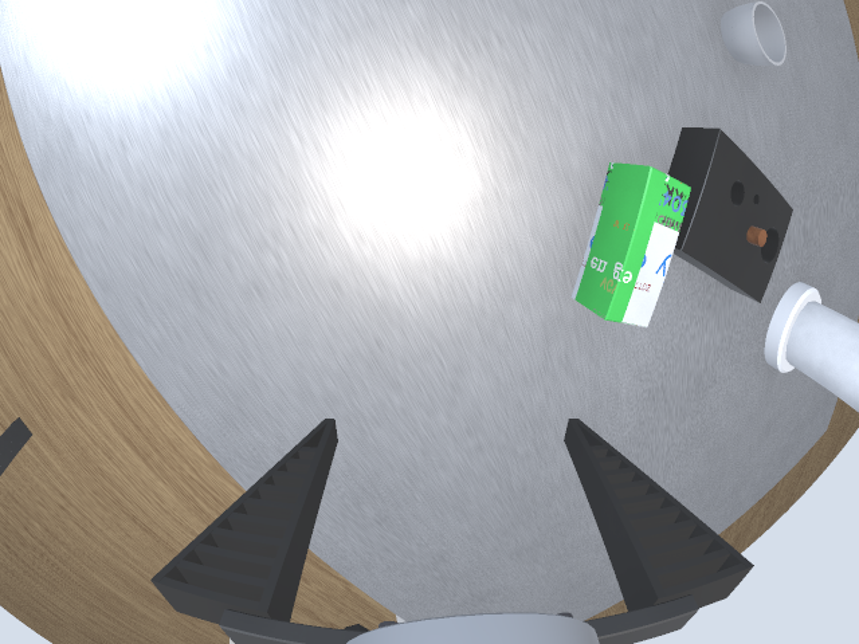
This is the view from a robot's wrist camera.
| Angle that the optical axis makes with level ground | 64 deg |
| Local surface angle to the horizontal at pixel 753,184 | 0 deg |
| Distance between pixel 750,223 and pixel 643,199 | 0.102 meters |
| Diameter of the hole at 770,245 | 0.025 meters |
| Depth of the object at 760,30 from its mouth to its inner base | 0.023 meters |
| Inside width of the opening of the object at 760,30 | 0.041 meters |
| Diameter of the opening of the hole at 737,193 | 0.015 meters |
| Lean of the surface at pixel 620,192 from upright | 0 deg |
